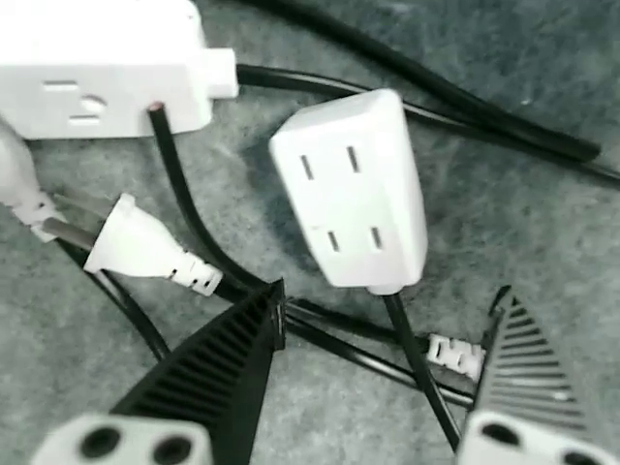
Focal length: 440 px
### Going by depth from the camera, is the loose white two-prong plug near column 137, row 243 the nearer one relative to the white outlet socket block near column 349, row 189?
no

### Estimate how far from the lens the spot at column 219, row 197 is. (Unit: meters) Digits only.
0.13

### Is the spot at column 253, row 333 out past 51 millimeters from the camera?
yes

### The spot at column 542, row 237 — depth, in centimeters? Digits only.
14

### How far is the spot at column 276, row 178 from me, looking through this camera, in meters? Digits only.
0.13

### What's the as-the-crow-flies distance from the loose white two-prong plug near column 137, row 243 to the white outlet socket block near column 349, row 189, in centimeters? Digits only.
7

